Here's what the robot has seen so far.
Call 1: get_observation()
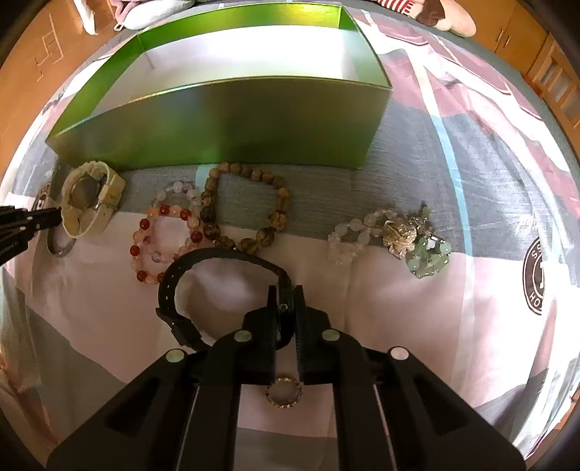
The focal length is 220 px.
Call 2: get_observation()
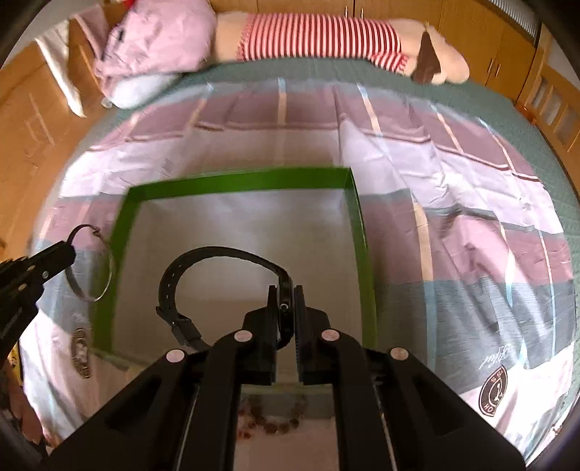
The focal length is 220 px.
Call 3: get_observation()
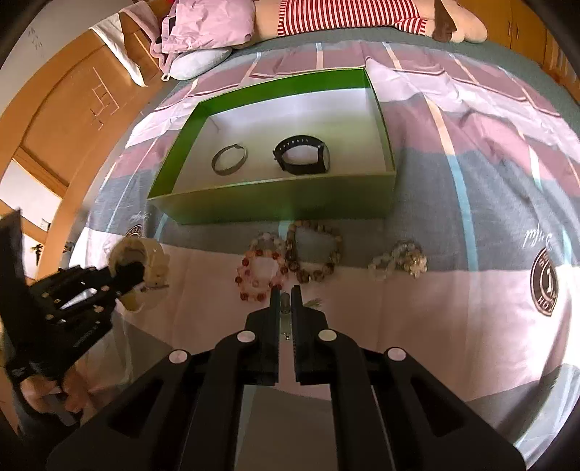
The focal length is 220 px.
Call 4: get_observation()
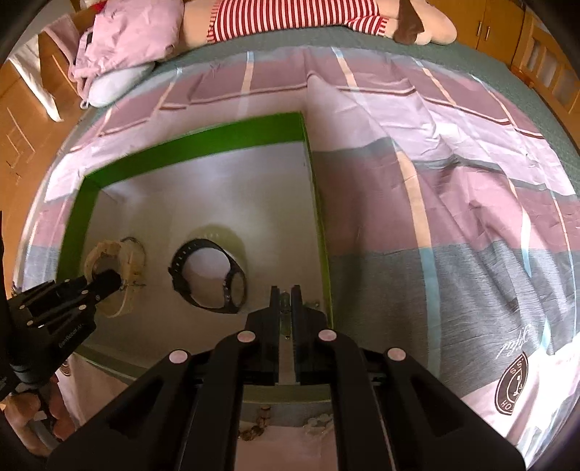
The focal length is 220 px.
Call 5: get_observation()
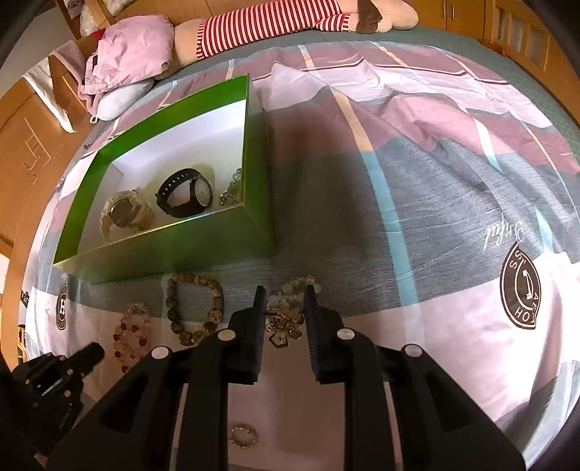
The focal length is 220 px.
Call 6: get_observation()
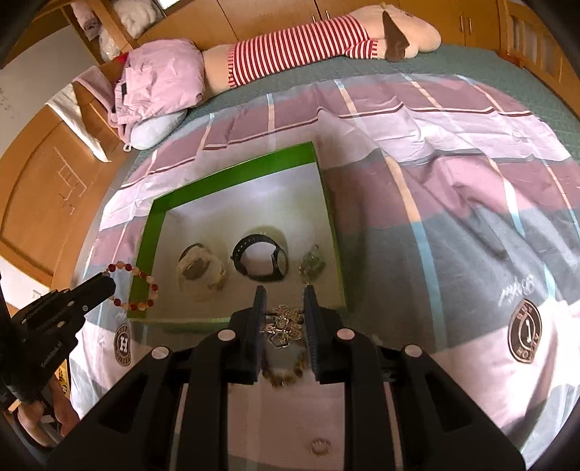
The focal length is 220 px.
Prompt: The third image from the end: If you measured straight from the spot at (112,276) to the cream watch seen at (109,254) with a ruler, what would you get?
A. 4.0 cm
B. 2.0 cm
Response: B

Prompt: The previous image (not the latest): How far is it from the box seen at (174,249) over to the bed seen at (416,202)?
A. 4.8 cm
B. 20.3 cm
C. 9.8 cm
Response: B

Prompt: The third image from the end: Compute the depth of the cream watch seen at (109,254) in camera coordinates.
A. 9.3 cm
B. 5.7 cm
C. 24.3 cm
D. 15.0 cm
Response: D

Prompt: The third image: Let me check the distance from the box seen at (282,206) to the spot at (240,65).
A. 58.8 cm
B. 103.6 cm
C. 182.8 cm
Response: A

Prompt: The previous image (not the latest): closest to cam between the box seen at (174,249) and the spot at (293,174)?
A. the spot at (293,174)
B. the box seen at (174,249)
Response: B

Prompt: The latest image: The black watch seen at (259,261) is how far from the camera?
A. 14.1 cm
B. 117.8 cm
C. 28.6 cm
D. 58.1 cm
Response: C

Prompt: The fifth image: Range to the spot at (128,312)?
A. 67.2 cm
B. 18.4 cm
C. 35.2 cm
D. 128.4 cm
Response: B

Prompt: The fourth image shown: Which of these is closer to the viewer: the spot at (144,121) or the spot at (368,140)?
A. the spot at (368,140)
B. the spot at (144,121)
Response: A

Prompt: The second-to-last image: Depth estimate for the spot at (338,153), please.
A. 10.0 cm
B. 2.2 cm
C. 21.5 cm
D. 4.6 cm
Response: C

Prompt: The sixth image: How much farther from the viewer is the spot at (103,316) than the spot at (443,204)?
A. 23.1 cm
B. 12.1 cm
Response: B

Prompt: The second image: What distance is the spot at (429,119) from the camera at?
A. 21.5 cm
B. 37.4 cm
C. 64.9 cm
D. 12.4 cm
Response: B

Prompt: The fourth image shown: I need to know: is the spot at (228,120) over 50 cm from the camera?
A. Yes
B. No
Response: B

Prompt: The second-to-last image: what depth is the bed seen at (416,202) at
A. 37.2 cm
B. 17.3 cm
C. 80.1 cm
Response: B

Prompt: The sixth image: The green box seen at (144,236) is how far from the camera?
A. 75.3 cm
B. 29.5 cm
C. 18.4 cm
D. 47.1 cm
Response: B

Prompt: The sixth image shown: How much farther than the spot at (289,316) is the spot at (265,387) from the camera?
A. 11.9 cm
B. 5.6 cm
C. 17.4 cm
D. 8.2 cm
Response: D

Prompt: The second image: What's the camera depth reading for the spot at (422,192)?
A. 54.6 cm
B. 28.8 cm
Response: B

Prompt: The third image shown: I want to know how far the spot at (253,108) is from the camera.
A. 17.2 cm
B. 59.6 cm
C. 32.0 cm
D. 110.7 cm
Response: C

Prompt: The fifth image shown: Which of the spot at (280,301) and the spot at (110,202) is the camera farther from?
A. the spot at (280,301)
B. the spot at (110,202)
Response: B

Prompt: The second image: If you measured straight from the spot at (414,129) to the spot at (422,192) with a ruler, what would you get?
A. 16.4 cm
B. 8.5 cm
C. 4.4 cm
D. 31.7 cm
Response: A

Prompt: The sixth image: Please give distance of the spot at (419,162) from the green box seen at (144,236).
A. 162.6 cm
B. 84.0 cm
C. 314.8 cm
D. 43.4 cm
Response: D

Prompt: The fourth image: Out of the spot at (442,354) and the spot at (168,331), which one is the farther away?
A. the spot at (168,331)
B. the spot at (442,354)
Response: A

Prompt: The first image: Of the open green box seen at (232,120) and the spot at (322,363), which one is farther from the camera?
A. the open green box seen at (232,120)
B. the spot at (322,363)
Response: A

